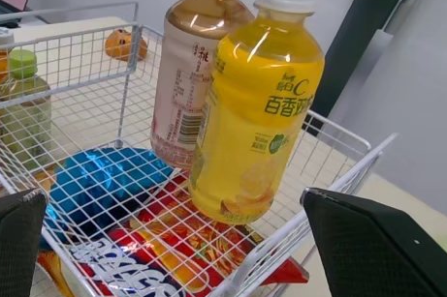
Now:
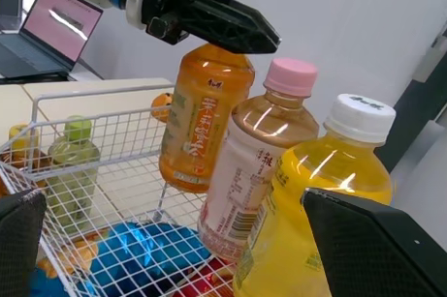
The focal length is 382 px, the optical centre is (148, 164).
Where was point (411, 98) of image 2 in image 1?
[359, 7]
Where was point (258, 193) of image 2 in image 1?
[200, 93]
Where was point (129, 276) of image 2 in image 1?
[94, 200]
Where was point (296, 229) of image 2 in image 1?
[236, 114]
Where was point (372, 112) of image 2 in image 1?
out of view
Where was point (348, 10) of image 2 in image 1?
out of view
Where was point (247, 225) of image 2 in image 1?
[195, 128]
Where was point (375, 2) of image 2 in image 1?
out of view
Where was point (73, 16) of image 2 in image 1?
out of view
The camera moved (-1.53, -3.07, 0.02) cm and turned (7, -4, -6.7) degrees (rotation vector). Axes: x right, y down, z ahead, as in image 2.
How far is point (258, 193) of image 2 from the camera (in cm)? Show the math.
Match in image 1: (200, 93)
Lens distortion: small
Without the rotation = (200, 93) rotated by (-7, 4, 6.7) degrees = (232, 148)
Parallax in y = 148 − 193 = -45 px
Pixels from centre = 148 − 164 = -16 px
Depth = (focal length × move down − pixels from centre × move ahead) / parallax = (382 × (-3.07) − (-16) × 0.02) / (-45) = (-1172.74 − (-0.32)) / (-45) = -1172.42 / (-45) = 26.1 cm
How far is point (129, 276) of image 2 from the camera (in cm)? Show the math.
Match in image 1: (94, 200)
Lens distortion: small
Without the rotation = (94, 200) rotated by (-7, 4, 6.7) degrees = (114, 242)
Parallax in y = 242 − 276 = -34 px
Pixels from centre = 242 − 164 = 78 px
Depth = (focal length × move down − pixels from centre × move ahead) / parallax = (382 × (-3.07) − 78 × 0.02) / (-34) = (-1172.74 − 1.56) / (-34) = -1174.3 / (-34) = 34.5 cm
